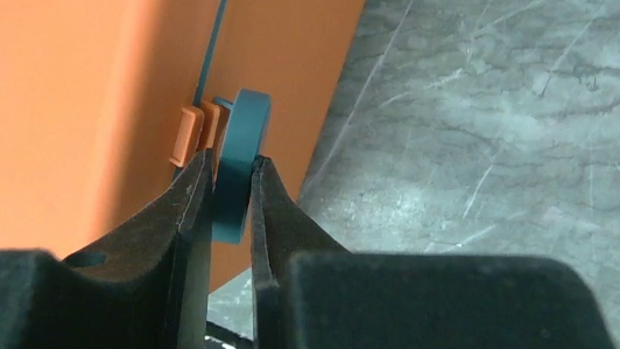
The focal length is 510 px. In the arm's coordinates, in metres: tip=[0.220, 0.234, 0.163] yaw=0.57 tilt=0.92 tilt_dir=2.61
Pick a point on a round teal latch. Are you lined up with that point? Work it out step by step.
Round teal latch: at (252, 104)
Going straight down, the gripper lands at: (384, 115)
Offset right in the picture ≈ 0.009 m (measured parallel to the ground, though from here the point appears left of the landing spot)
Offset up in the picture ≈ 0.019 m
Picture right, in the arm's axes = (cos(yaw), sin(yaw)) = (cos(0.57), sin(0.57)) = (0.842, 0.540)
Picture up, in the arm's axes = (-sin(yaw), cos(yaw)) = (-0.540, 0.842)
Move = offset right × picture right + offset up × picture up = 0.009 × (0.842, 0.540) + 0.019 × (-0.540, 0.842) = (-0.003, 0.021) m
New position = tip + move = (0.220, 0.234) + (-0.003, 0.021) = (0.217, 0.255) m
Distance to move = √((-0.003)² + 0.021²) = 0.021 m
Lined up (within 0.02 m)? 0.021 ≥ 0.02, so no
